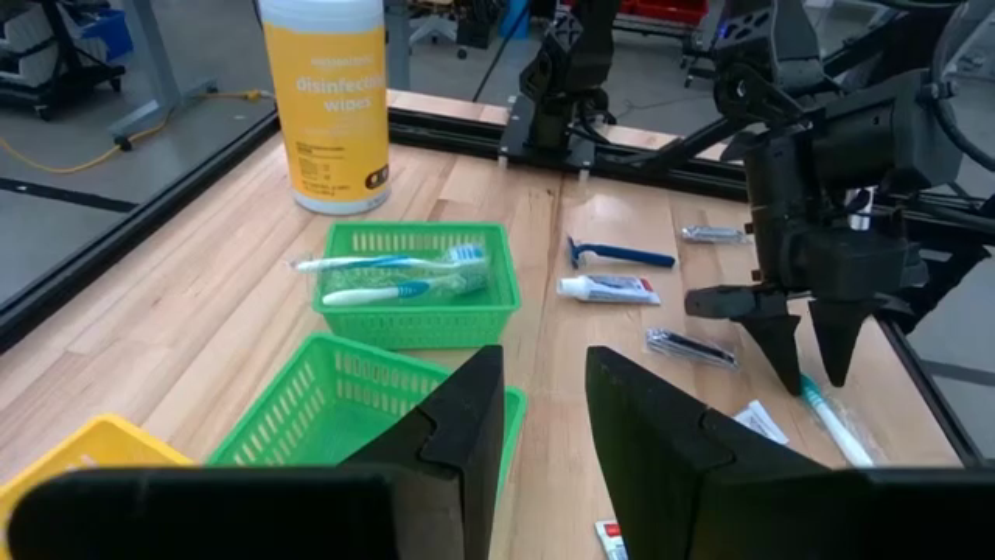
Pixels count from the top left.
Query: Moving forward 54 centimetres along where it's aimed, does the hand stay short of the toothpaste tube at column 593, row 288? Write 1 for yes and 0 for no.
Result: 0
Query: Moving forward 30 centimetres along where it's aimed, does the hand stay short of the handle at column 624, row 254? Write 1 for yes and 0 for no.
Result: 1
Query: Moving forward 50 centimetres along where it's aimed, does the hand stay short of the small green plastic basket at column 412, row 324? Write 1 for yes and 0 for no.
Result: 0
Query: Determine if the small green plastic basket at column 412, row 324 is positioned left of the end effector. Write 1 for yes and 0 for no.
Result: 1
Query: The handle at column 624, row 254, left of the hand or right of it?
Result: right
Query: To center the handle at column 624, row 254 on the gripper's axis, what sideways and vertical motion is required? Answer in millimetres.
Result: right 115 millimetres, down 93 millimetres
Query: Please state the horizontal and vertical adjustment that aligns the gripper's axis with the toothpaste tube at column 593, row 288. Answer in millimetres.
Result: right 73 millimetres, down 107 millimetres
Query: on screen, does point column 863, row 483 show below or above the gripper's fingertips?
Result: below
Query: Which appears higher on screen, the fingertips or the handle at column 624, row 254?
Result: the handle at column 624, row 254
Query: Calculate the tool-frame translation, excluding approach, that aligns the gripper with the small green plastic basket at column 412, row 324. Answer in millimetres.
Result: left 79 millimetres, down 105 millimetres
